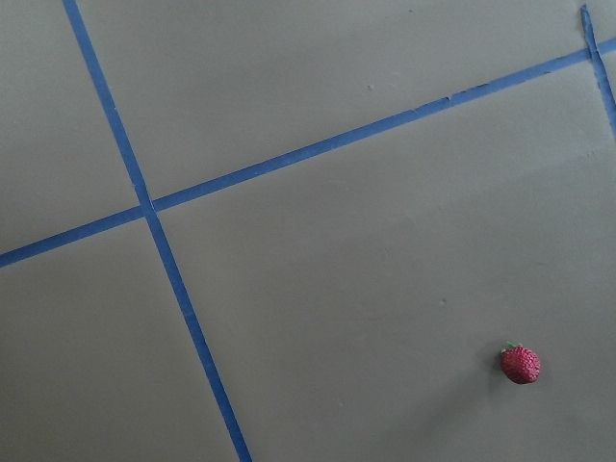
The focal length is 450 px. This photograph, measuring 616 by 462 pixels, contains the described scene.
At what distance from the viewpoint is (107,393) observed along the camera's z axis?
36.9 centimetres

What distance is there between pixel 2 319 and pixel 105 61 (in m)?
0.225

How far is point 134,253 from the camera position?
366mm

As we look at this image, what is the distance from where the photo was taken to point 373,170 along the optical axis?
0.375m

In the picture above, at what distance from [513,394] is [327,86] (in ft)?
1.018

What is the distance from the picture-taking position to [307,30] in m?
0.367

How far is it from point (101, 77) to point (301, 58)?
16.2 cm

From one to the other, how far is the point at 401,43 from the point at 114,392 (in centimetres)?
37.5

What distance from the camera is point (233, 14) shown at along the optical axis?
36.3cm

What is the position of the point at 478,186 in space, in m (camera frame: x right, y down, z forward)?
(0.145, -0.040, 0.381)

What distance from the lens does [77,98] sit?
14.10 inches

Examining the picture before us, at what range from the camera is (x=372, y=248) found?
14.88 inches

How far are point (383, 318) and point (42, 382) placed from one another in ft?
0.940

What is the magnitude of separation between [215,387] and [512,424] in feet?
0.857

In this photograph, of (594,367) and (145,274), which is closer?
(145,274)

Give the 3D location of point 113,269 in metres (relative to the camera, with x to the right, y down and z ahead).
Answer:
(-0.159, 0.029, 0.365)

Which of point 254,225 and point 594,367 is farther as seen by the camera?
point 594,367

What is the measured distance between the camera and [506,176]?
0.382 m

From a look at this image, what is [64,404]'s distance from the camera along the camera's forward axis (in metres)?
0.367

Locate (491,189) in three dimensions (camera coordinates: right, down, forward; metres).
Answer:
(0.156, -0.038, 0.382)
